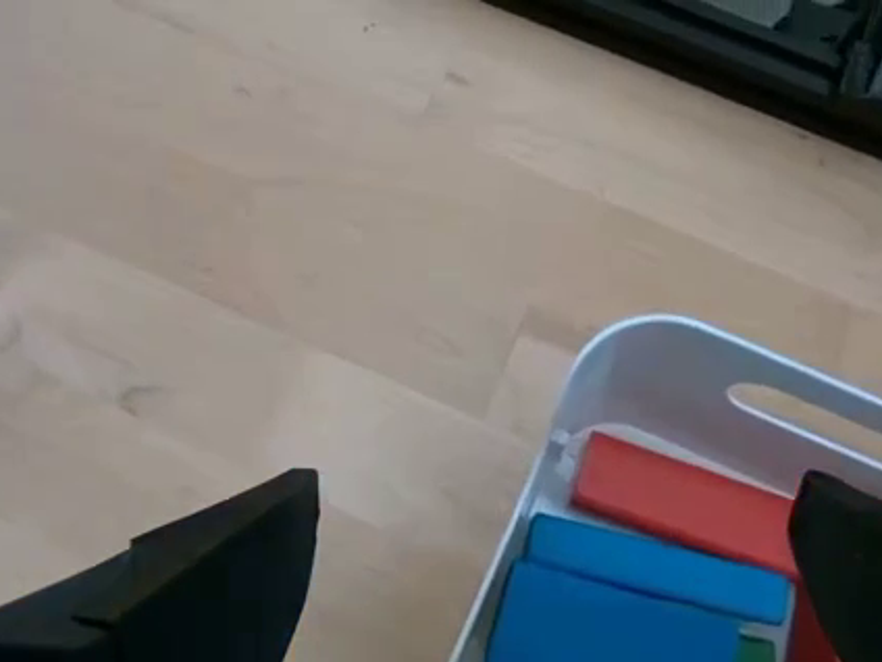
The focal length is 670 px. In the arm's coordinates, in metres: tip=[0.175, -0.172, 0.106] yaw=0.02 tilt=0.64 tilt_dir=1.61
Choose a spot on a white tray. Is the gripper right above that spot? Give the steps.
White tray: at (658, 371)
Where the gripper would land: (539, 525)
Error right in the image ≈ 0.031 m
Error up in the image ≈ 0.037 m
Image right, in the arm's axes = (cos(yaw), sin(yaw)) = (cos(0.02), sin(0.02)) = (1.000, 0.020)
Image up, in the arm's axes = (-sin(yaw), cos(yaw)) = (-0.020, 1.000)
Move = error right × image right + error up × image up = 0.031 × (1.000, 0.020) + 0.037 × (-0.020, 1.000) = (0.030, 0.038) m
Target = tip + move = (0.175, -0.172) + (0.030, 0.038) = (0.205, -0.134) m
Length of the move = √(0.030² + 0.038²) = 0.048 m
Lined up (within 0.02 m)? 0.048 ≥ 0.02, so no
